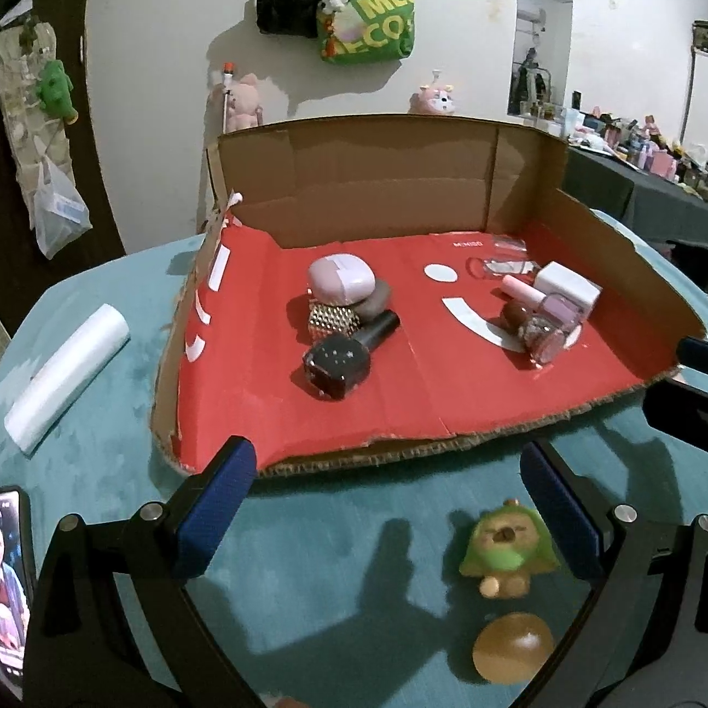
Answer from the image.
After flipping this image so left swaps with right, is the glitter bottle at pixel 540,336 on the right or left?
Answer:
Left.
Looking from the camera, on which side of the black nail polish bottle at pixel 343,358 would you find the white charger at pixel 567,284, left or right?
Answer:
Right.
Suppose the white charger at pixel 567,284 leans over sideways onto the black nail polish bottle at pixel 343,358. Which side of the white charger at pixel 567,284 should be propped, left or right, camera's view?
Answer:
Left.
